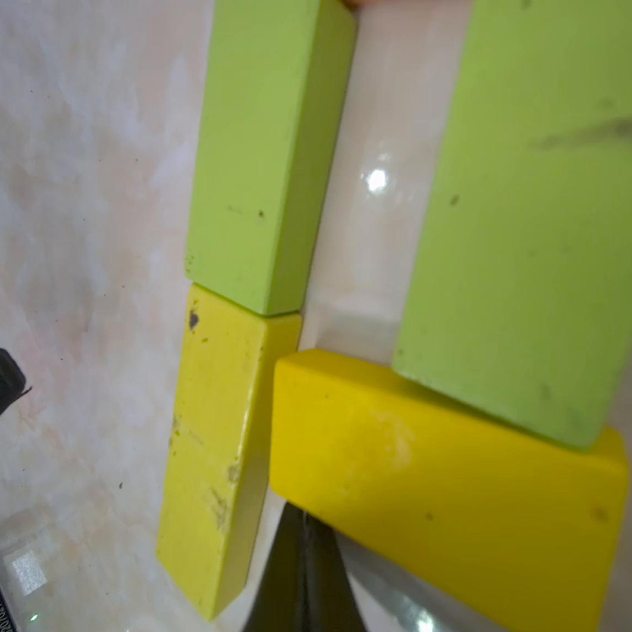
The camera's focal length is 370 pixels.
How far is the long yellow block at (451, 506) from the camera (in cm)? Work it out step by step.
Actual span: about 6.1 cm
Opposite edges: (271, 457), (614, 551)
Apparent span = sqrt((614 - 271)^2 + (551 - 457)^2) = 356 px
Depth = focal length * actual span / apparent span = 370 * 6.1 / 356 = 6.3 cm
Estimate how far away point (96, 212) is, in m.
0.15
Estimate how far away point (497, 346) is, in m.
0.06
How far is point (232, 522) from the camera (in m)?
0.10
